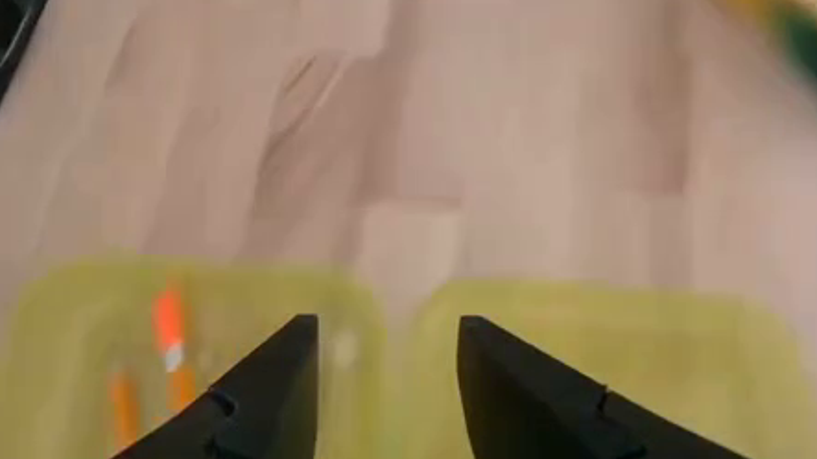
L/R offset from the gripper to the orange pencil near (168, 308) - Left by 83 millimeters
forward reach from the fingertips to the orange pencil near (168, 308) - 132 millimeters
